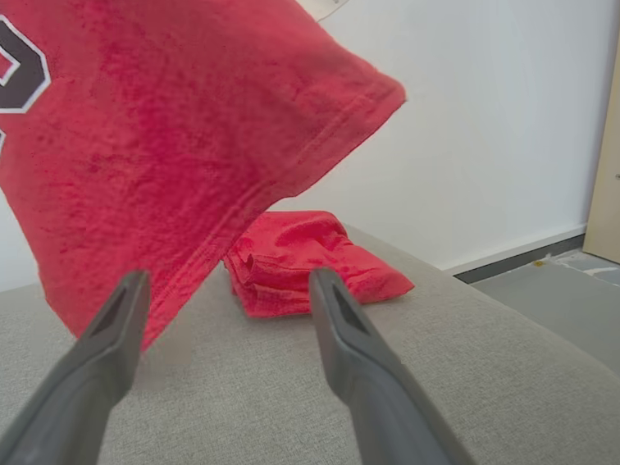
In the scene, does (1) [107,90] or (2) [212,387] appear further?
(2) [212,387]

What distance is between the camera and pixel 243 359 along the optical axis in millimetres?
312

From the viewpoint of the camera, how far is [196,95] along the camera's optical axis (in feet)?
0.638

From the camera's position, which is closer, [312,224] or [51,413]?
[51,413]

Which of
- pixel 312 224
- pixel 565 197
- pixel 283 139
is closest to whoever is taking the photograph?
pixel 283 139

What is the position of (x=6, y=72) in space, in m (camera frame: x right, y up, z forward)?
(-0.160, 0.086, 0.194)

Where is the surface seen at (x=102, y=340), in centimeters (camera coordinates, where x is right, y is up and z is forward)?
(-4.3, -2.3, 7.7)

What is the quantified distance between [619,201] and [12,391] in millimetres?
1259

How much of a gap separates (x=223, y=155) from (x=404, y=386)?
15.4 centimetres

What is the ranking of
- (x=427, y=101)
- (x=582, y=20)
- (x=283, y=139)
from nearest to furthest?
(x=283, y=139) < (x=427, y=101) < (x=582, y=20)

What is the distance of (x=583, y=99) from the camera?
101.6 centimetres

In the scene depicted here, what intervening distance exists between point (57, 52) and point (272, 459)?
263 mm

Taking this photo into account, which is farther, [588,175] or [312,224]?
[588,175]

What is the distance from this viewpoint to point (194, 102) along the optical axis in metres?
0.195

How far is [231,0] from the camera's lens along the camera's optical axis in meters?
0.186

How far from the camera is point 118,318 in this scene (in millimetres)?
85

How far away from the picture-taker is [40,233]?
0.202 m

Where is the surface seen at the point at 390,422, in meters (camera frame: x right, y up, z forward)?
(0.014, -0.033, 0.068)

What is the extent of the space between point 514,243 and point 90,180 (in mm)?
1068

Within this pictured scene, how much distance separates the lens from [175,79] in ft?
0.639

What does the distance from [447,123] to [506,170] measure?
0.207m

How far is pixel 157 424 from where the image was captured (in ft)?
0.832

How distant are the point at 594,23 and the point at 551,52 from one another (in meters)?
0.127
